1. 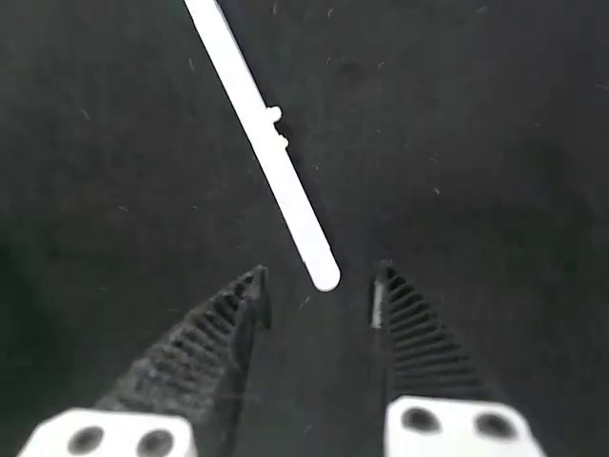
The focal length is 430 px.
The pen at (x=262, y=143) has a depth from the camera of 19 cm.
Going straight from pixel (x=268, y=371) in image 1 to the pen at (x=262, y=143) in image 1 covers 10 cm.
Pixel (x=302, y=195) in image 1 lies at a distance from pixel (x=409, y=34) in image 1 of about 8 cm.
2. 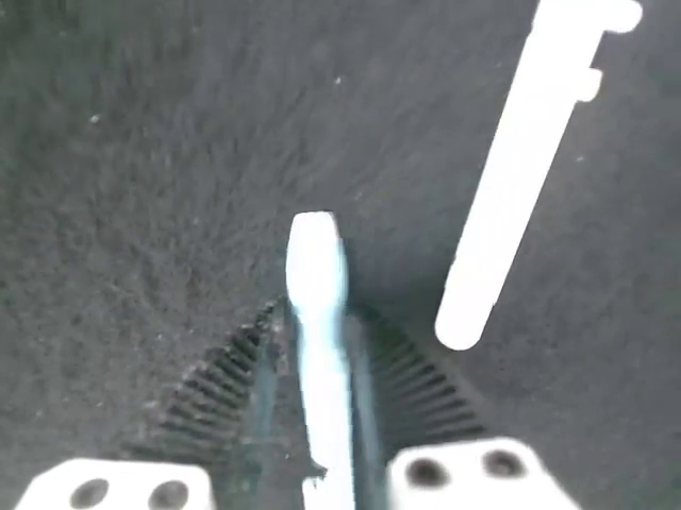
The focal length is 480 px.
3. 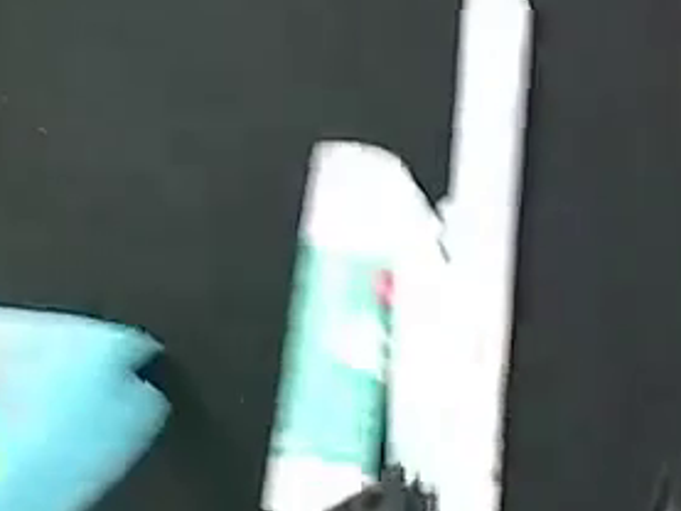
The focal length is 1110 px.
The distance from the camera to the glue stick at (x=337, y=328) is 25 cm.
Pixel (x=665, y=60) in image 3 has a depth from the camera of 24 cm.
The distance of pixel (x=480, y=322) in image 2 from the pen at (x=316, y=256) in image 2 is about 5 cm.
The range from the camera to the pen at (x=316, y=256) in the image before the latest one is 12 cm.
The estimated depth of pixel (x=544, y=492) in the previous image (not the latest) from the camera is 7 cm.
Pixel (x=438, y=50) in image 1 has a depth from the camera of 19 cm.
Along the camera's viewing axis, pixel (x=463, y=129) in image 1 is 19 cm out.
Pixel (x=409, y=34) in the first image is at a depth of 19 cm.
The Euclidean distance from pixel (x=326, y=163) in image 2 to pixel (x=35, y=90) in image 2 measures 7 cm.
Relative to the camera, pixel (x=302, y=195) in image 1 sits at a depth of 19 cm.
